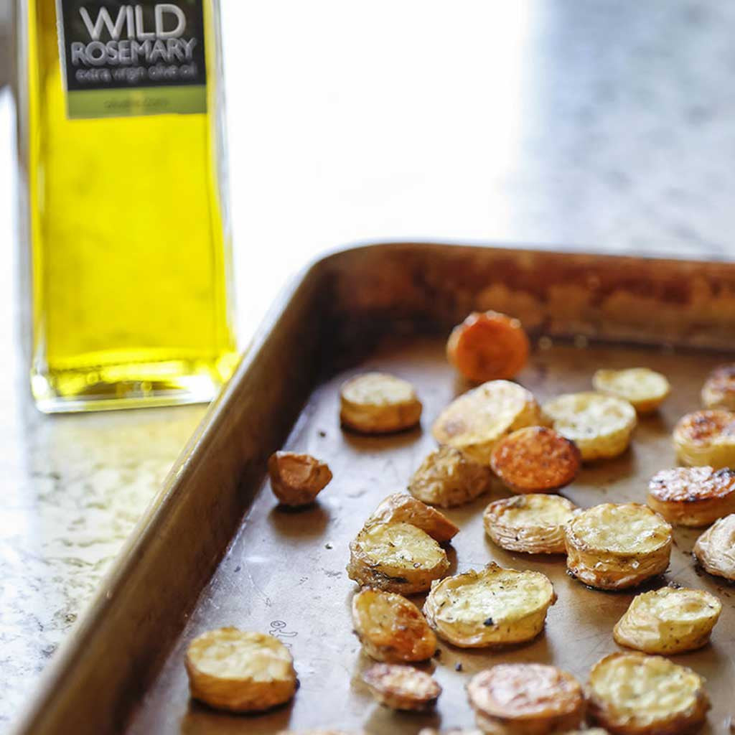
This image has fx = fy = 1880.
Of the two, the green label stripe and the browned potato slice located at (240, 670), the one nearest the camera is the browned potato slice.
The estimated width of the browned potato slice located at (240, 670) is 0.028m.
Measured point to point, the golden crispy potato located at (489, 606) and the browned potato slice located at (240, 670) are 0.074m apart.
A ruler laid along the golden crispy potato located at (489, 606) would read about 0.036m.
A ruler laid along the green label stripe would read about 0.044m.
